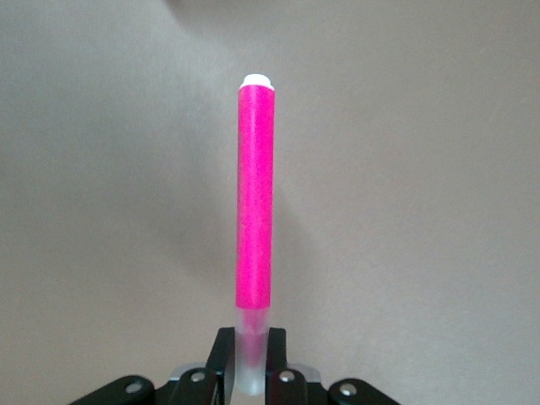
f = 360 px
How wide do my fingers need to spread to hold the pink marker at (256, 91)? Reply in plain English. In reality, the pink marker at (256, 91) is 13 mm wide.
